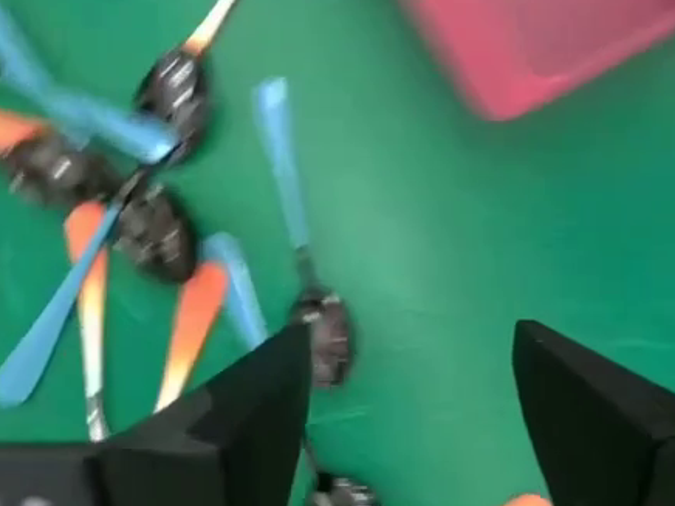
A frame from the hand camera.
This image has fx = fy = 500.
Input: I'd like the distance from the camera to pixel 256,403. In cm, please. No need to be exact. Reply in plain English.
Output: Pixel 256,403 has a depth from the camera of 7 centimeters.
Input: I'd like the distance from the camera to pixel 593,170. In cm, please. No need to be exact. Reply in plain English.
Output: Pixel 593,170 has a depth from the camera of 30 centimeters.
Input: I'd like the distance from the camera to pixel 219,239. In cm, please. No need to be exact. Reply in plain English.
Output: Pixel 219,239 has a depth from the camera of 28 centimeters.
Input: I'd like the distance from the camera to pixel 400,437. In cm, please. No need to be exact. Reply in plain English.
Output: Pixel 400,437 has a depth from the camera of 27 centimeters.
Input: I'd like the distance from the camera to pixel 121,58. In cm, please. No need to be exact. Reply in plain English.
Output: Pixel 121,58 has a depth from the camera of 29 centimeters.
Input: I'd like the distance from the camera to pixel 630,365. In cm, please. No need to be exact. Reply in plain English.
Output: Pixel 630,365 has a depth from the camera of 28 centimeters.
